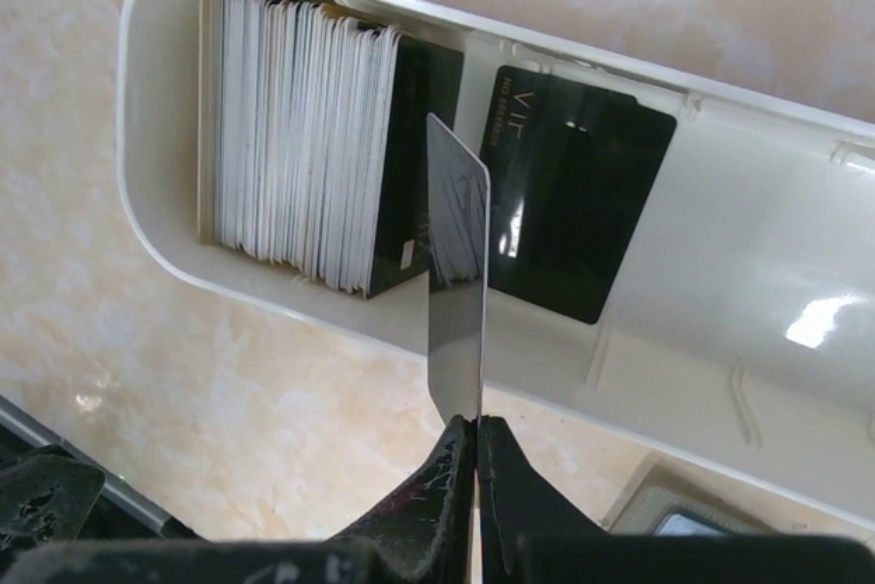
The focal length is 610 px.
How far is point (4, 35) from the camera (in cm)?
28.4
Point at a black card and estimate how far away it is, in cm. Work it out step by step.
Pixel: (573, 150)
Edges: (513, 294), (591, 87)
Size in the image = sqrt((591 - 513)**2 + (294 - 87)**2) = 221 px
Real size ~ 8.5 cm
Depth = focal length * real size / size in the image = 610 * 8.5 / 221 = 23.5 cm
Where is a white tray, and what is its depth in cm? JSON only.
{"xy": [832, 349], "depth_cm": 23.3}
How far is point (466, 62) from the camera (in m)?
0.23
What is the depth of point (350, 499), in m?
0.32
